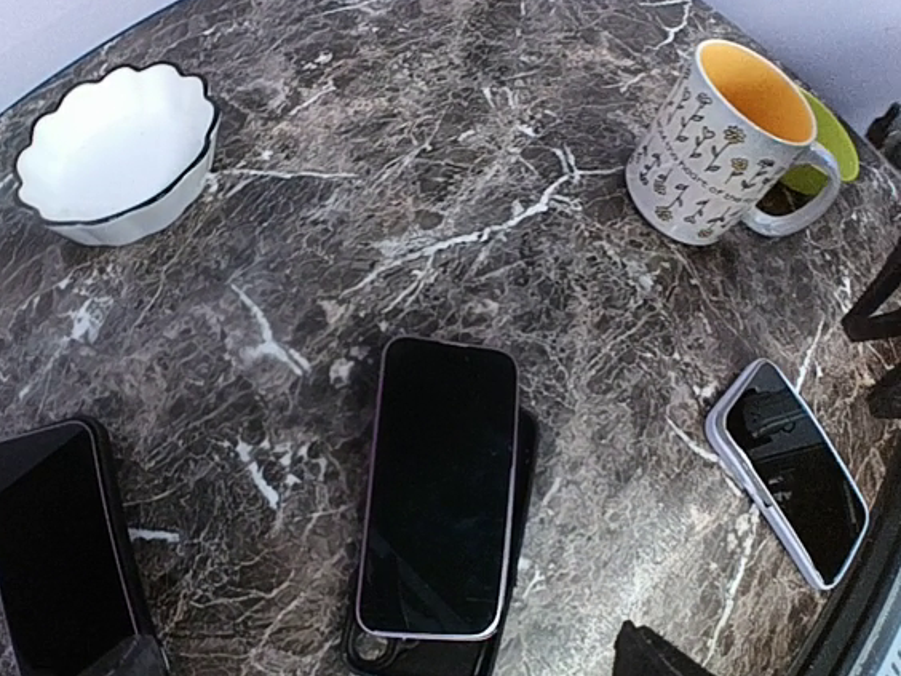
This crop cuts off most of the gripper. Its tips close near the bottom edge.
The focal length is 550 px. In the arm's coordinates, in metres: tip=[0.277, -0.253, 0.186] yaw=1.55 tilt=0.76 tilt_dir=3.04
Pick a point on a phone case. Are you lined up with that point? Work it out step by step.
Phone case: at (448, 667)
Spot straight below the gripper: (364, 612)
Gap right in the image ≈ 0.041 m
Gap up in the image ≈ -0.031 m
Image right, in the arm's axes = (cos(yaw), sin(yaw)) = (cos(1.55), sin(1.55)) = (0.021, 1.000)
Image up, in the arm's axes = (-sin(yaw), cos(yaw)) = (-1.000, 0.021)
Move = gap right × image right + gap up × image up = 0.041 × (0.021, 1.000) + (-0.031) × (-1.000, 0.021) = (0.032, 0.040) m
Goal = tip + move = (0.277, -0.253) + (0.032, 0.040) = (0.309, -0.213) m
Length of the move = √(0.032² + 0.040²) = 0.051 m
Lined up (within 0.02 m)? 0.051 ≥ 0.02, so no
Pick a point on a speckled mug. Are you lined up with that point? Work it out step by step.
Speckled mug: at (735, 123)
Spot straight below the gripper: (364, 612)
Gap right in the image ≈ 0.193 m
Gap up in the image ≈ 0.220 m
Image right, in the arm's axes = (cos(yaw), sin(yaw)) = (cos(1.55), sin(1.55)) = (0.021, 1.000)
Image up, in the arm's axes = (-sin(yaw), cos(yaw)) = (-1.000, 0.021)
Move = gap right × image right + gap up × image up = 0.193 × (0.021, 1.000) + 0.220 × (-1.000, 0.021) = (-0.216, 0.198) m
Goal = tip + move = (0.277, -0.253) + (-0.216, 0.198) = (0.061, -0.055) m
Length of the move = √((-0.216)² + 0.198²) = 0.293 m
Lined up (within 0.02 m)? 0.293 ≥ 0.02, so no
